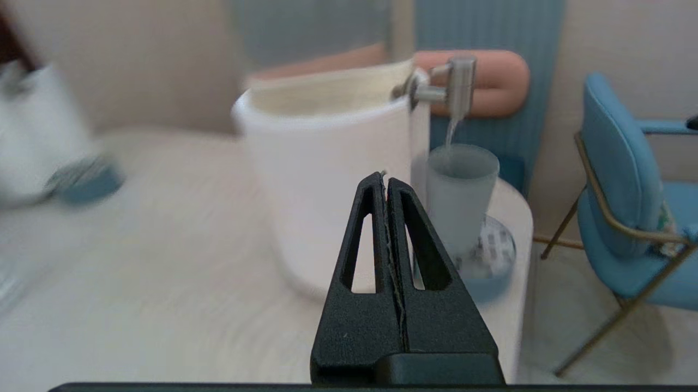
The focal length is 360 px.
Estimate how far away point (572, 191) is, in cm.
129.6
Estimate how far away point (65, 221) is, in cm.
70.2
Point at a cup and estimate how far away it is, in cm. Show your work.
Location: (464, 167)
Edge pixels: (427, 195), (485, 212)
Apparent size = sqrt((485 - 427)**2 + (212 - 195)**2) = 60 px
Physical size ~ 6.9 cm
Distance from the camera = focal length * physical size / apparent size = 360 * 6.9 / 60 = 41.4 cm
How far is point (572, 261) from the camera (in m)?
1.39
